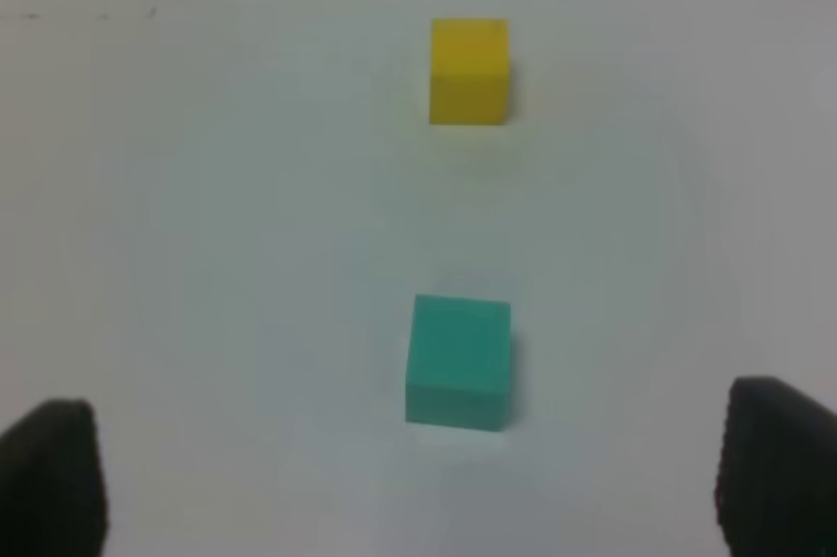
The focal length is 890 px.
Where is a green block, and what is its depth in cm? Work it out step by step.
Pixel: (460, 381)
Opposite edges: (455, 426), (465, 299)
Size in pixels = sqrt((465 - 455)^2 + (426 - 299)^2) = 127 px
Physical size: about 5.0 cm
Depth = focal length * physical size / size in pixels = 890 * 5.0 / 127 = 35.0 cm
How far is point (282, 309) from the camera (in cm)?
38.6
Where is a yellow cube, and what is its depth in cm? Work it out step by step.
Pixel: (468, 91)
Opposite edges: (468, 125), (472, 20)
Size in pixels = sqrt((472 - 468)^2 + (125 - 20)^2) = 105 px
Physical size: about 5.3 cm
Depth = focal length * physical size / size in pixels = 890 * 5.3 / 105 = 44.9 cm
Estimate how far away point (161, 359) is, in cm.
37.1
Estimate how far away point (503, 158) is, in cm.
44.1
